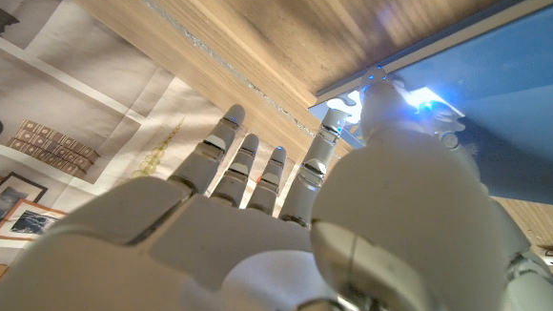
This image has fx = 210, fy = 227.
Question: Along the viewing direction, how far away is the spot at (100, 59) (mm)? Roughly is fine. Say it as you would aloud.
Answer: Four hundred sixty millimetres

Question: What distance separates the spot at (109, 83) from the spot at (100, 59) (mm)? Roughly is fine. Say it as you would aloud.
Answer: Forty-five millimetres

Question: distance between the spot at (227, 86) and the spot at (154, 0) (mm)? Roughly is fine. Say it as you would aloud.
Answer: One hundred forty-three millimetres

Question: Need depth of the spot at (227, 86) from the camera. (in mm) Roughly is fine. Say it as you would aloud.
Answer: Three hundred seventy-four millimetres

